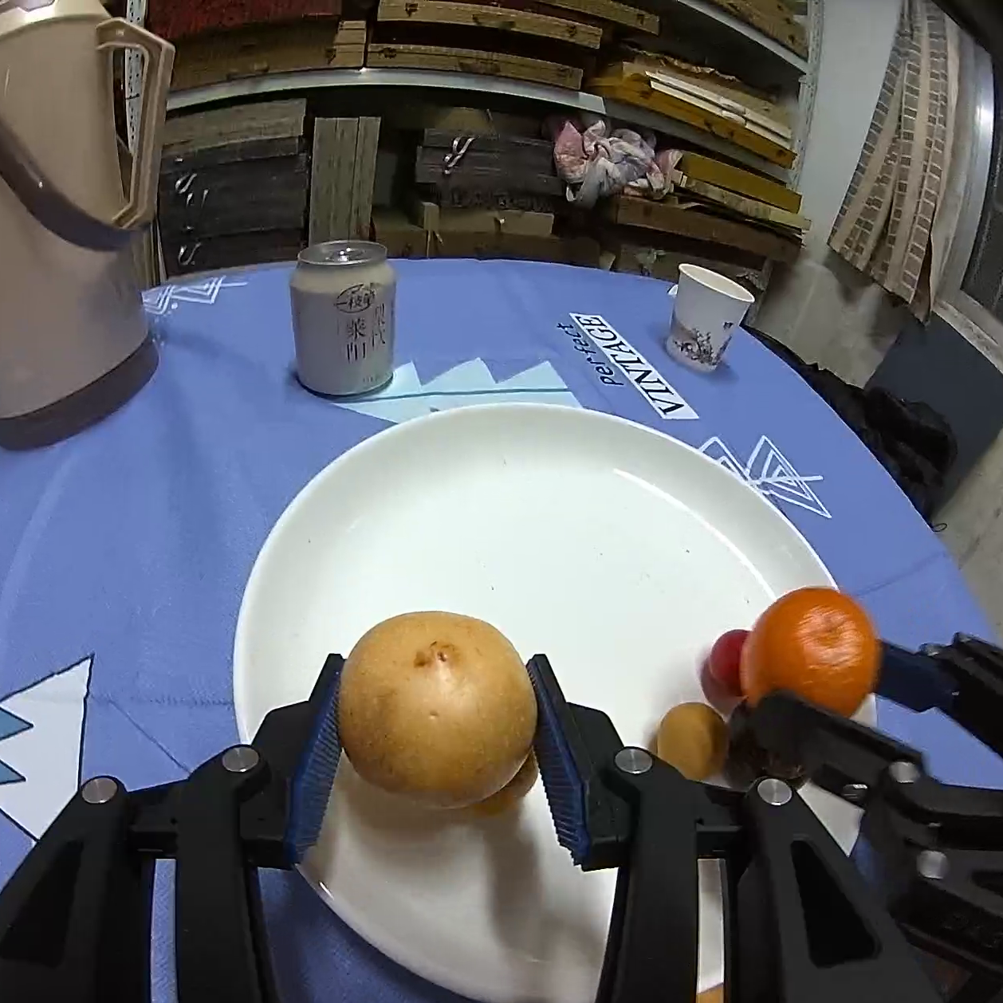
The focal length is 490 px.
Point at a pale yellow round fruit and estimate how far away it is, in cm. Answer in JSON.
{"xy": [438, 714], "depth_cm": 8.8}
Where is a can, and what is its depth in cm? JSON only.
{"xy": [340, 282], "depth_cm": 24.2}
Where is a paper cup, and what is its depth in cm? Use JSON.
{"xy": [713, 304], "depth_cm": 32.8}
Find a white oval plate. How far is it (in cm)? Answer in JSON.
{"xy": [588, 534], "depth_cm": 22.7}
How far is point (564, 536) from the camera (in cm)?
22.5
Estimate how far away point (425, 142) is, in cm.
90.1
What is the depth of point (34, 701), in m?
0.15
